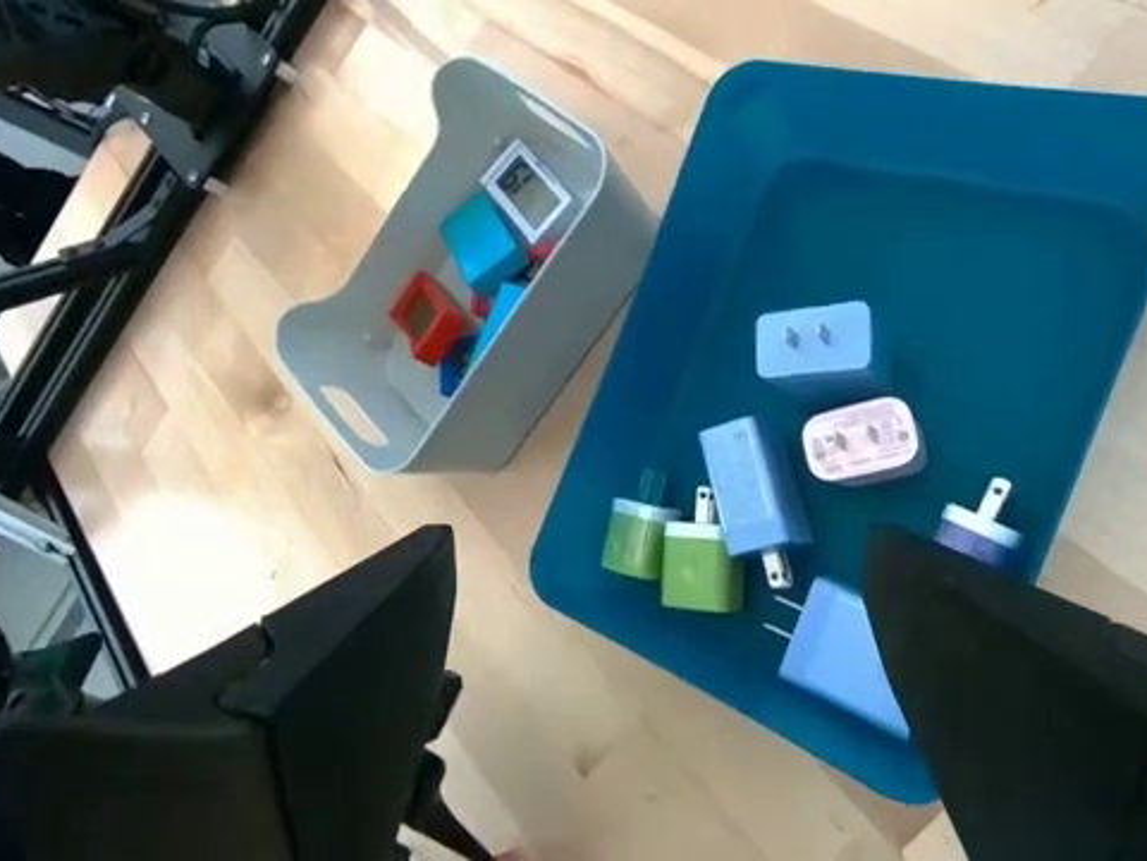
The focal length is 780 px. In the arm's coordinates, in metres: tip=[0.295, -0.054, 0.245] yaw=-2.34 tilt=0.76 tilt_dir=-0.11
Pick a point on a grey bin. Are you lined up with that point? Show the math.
Grey bin: at (529, 359)
Spot straight below the gripper: (924, 581)
Gap right in the image ≈ -0.166 m
Gap up in the image ≈ 0.108 m
Image right, in the arm's axes = (cos(yaw), sin(yaw)) = (cos(-2.34), sin(-2.34)) = (-0.696, -0.718)
Image up, in the arm's axes = (-sin(yaw), cos(yaw)) = (0.718, -0.696)
Move = gap right * image right + gap up * image up = -0.166 * (-0.696, -0.718) + 0.108 * (0.718, -0.696) = (0.193, 0.044) m
Goal = tip + move = (0.295, -0.054) + (0.193, 0.044) = (0.488, -0.010) m
Length of the move = sqrt(0.193^2 + 0.044^2) = 0.198 m
Lined up (within 0.02 m)? 0.198 >= 0.02, so no
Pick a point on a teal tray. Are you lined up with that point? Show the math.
Teal tray: at (959, 108)
Spot straight below the gripper: (924, 581)
Gap right in the image ≈ 0.034 m
Gap up in the image ≈ 0.185 m
Image right, in the arm's axes = (cos(yaw), sin(yaw)) = (cos(-2.34), sin(-2.34)) = (-0.696, -0.718)
Image up, in the arm's axes = (-sin(yaw), cos(yaw)) = (0.718, -0.696)
Move = gap right * image right + gap up * image up = 0.034 * (-0.696, -0.718) + 0.185 * (0.718, -0.696) = (0.109, -0.153) m
Goal = tip + move = (0.295, -0.054) + (0.109, -0.153) = (0.404, -0.207) m
Length of the move = sqrt(0.109^2 + (-0.153)^2) = 0.188 m
Lined up (within 0.02 m)? 0.188 >= 0.02, so no
